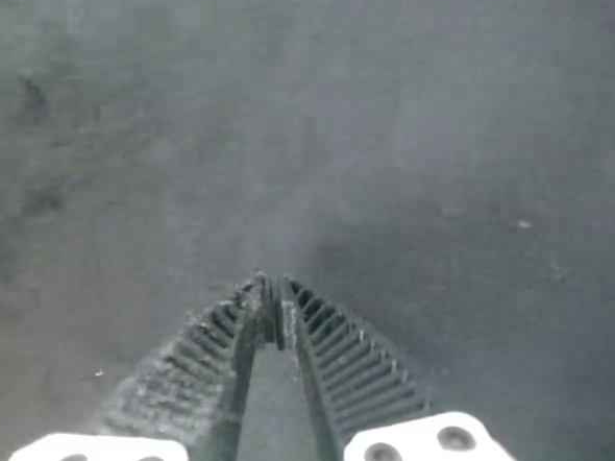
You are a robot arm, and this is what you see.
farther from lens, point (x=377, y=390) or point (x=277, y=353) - Point (x=277, y=353)
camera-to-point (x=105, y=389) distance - 14.2 cm
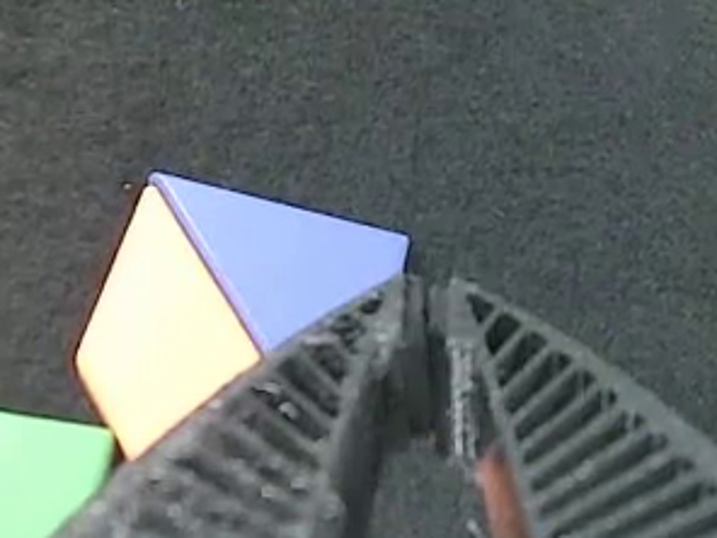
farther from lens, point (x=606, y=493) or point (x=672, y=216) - Point (x=672, y=216)
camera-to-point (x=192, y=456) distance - 10.3 cm
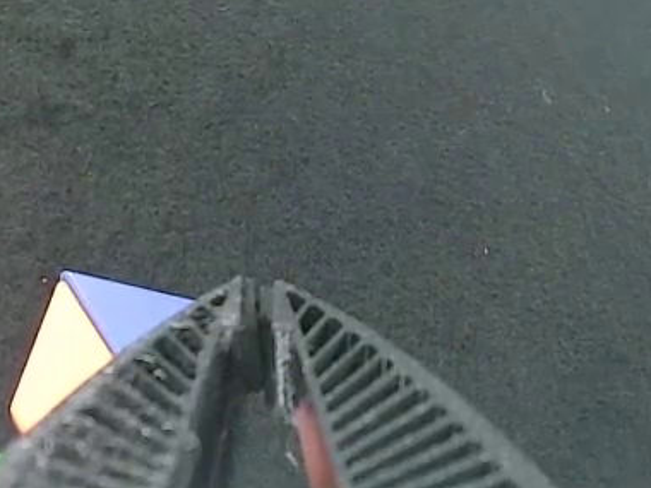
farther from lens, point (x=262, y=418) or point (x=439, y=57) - Point (x=439, y=57)
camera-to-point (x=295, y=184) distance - 23.0 cm
